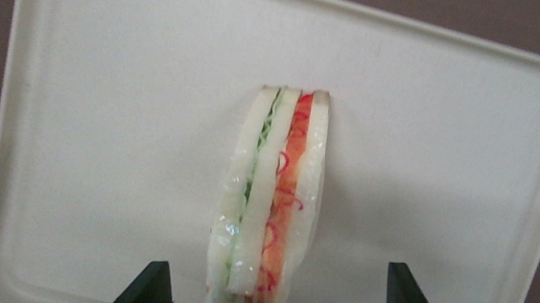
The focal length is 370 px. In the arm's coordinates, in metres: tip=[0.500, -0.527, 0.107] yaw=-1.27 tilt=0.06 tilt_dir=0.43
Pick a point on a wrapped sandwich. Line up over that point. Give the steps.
Wrapped sandwich: at (273, 200)
Spot straight below the gripper: (285, 247)
Error right in the picture ≈ -0.006 m
Error up in the picture ≈ 0.023 m
Picture right, in the arm's axes = (cos(yaw), sin(yaw)) = (cos(-1.27), sin(-1.27)) = (0.296, -0.955)
Picture up, in the arm's axes = (-sin(yaw), cos(yaw)) = (0.955, 0.296)
Move = error right × picture right + error up × picture up = -0.006 × (0.296, -0.955) + 0.023 × (0.955, 0.296) = (0.020, 0.013) m
Goal = tip + move = (0.500, -0.527) + (0.020, 0.013) = (0.520, -0.514) m
Distance to move = √(0.020² + 0.013²) = 0.024 m
Lined up before the move (within 0.02 m)? 0.024 ≥ 0.02, so no
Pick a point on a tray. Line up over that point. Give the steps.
Tray: at (459, 134)
Spot straight below the gripper: (285, 247)
Error right in the picture ≈ 0.115 m
Error up in the picture ≈ 0.051 m
Picture right, in the arm's axes = (cos(yaw), sin(yaw)) = (cos(-1.27), sin(-1.27)) = (0.296, -0.955)
Picture up, in the arm's axes = (-sin(yaw), cos(yaw)) = (0.955, 0.296)
Move = error right × picture right + error up × picture up = 0.115 × (0.296, -0.955) + 0.051 × (0.955, 0.296) = (0.083, -0.095) m
Goal = tip + move = (0.500, -0.527) + (0.083, -0.095) = (0.583, -0.622) m
Distance to move = √(0.083² + (-0.095)²) = 0.126 m
Lined up before the move (within 0.02 m)? 0.126 ≥ 0.02, so no
